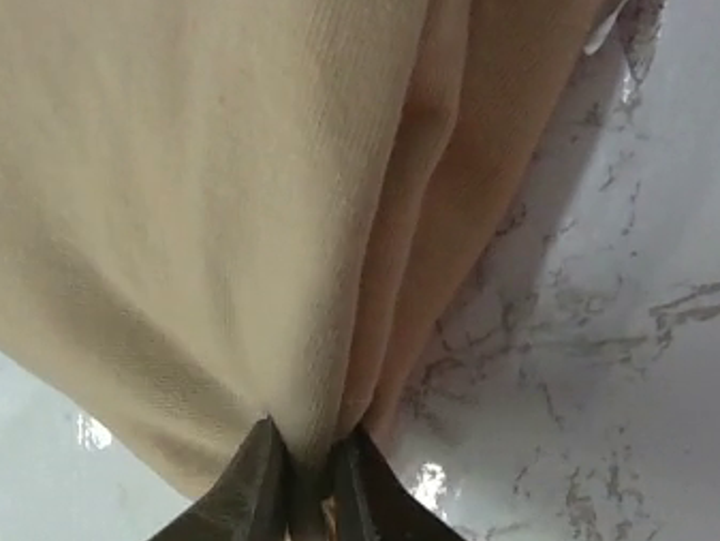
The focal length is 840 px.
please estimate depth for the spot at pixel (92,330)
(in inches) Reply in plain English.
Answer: Its depth is about 7.3 in.
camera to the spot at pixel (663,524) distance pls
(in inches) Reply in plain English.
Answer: The camera is 5.0 in from the spot at pixel (663,524).
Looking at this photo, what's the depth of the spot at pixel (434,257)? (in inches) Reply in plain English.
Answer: Depth: 5.3 in.
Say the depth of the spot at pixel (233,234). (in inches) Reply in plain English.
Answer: It's roughly 5.5 in from the lens.
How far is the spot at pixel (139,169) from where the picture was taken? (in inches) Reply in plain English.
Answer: About 6.4 in from the camera.
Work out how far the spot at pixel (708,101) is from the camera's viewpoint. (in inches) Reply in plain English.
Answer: Around 4.2 in.
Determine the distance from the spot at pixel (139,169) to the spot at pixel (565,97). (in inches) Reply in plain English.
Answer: 3.3 in or so.
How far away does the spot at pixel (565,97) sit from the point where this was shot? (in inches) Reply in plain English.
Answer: 4.7 in or so.
